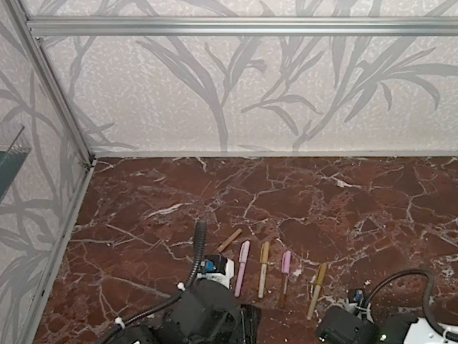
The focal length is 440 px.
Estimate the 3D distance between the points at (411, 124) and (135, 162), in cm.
77.1
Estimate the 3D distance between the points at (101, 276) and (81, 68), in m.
0.50
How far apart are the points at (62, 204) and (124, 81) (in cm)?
36.5
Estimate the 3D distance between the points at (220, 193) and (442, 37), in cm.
65.5
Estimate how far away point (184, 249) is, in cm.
104.7
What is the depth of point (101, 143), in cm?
124.8
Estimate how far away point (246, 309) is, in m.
0.70
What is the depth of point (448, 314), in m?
0.95
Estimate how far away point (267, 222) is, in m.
1.09
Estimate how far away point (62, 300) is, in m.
0.96
